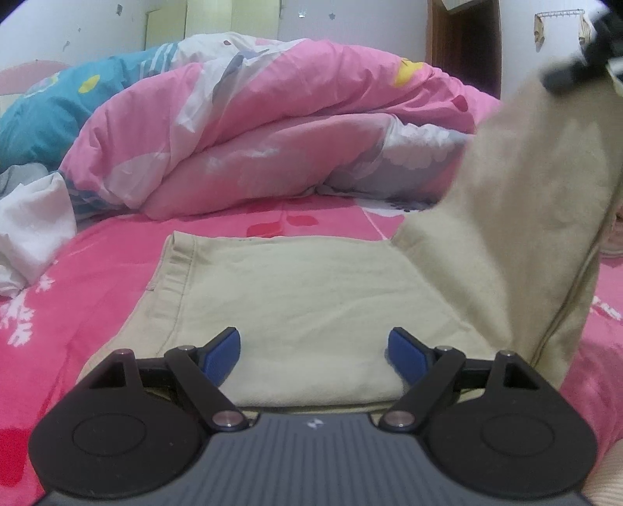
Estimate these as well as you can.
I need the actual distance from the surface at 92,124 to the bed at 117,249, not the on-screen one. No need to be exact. 9 inches
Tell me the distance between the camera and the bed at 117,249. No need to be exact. 12 inches
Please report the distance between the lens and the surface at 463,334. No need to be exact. 7 inches
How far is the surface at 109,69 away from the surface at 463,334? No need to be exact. 29 inches
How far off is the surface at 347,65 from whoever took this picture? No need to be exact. 15 inches
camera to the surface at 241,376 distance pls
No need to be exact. 5 inches
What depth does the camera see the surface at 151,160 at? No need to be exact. 14 inches
